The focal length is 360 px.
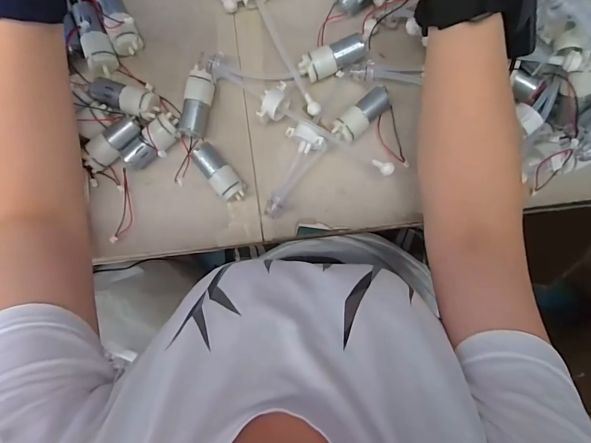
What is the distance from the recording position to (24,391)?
20.9 cm

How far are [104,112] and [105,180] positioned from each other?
6.8cm

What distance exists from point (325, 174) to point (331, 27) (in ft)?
0.469

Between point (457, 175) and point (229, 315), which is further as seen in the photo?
point (457, 175)

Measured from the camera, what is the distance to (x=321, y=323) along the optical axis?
0.848 feet

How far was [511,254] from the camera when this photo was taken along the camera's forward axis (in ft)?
0.942

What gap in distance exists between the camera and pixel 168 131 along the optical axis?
1.131 ft

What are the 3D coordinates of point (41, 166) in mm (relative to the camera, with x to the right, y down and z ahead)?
(-207, -45, 296)

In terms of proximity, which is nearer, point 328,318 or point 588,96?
point 328,318

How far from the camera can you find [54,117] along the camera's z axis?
11.52 inches

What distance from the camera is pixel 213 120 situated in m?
0.368

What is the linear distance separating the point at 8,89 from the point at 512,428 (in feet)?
1.304

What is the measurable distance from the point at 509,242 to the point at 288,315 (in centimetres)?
18.5

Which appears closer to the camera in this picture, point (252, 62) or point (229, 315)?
point (229, 315)

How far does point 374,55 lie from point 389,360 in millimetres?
291

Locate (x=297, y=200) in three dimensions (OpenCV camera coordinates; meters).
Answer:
(0.002, -0.021, 0.368)

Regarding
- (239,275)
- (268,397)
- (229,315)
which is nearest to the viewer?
(268,397)

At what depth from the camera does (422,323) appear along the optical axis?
0.859ft

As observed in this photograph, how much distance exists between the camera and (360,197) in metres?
0.372

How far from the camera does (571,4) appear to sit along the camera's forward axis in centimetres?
26.8

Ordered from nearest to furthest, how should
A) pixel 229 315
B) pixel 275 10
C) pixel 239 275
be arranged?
pixel 229 315
pixel 239 275
pixel 275 10

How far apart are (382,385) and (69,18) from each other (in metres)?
0.407

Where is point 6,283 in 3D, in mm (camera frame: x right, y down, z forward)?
(-215, 46, 271)
